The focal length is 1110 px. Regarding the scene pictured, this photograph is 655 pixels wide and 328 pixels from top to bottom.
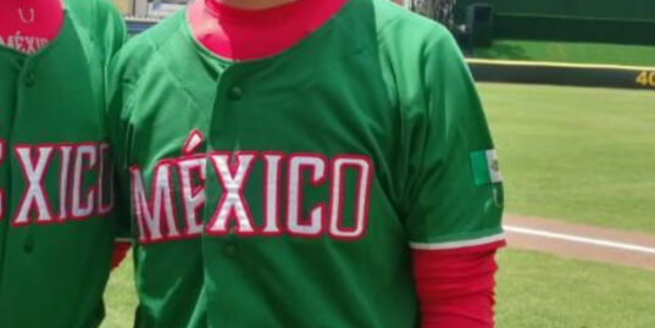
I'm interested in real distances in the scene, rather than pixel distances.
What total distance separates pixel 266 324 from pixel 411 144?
44 cm

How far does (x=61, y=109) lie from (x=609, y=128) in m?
19.4

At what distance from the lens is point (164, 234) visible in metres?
2.21

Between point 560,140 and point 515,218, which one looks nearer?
point 515,218

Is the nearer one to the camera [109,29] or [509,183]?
[109,29]

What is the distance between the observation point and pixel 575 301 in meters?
7.26

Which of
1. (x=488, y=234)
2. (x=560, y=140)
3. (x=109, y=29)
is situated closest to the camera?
(x=488, y=234)

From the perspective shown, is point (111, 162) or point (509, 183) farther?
point (509, 183)

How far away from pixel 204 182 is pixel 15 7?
59 cm

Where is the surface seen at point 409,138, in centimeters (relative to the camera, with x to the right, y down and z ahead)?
(15, -5, 214)

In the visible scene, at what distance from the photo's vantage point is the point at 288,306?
215 centimetres

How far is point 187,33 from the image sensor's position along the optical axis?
7.49ft

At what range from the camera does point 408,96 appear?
2138mm

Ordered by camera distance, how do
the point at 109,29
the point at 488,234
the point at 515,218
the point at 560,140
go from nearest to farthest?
the point at 488,234 → the point at 109,29 → the point at 515,218 → the point at 560,140

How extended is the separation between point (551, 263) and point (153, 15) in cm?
3725

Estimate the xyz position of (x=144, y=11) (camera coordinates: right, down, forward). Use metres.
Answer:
(-8.75, -7.29, 52.29)

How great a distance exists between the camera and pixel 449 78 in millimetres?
2140

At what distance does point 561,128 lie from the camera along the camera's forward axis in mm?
20229

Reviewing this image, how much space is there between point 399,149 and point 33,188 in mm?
737

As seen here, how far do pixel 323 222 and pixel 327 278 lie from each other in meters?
0.11

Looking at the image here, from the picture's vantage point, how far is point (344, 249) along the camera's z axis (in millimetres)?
2171

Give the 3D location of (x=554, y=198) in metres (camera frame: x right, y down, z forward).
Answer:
(2.29, 0.34, 11.65)

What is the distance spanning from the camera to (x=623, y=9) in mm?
49719
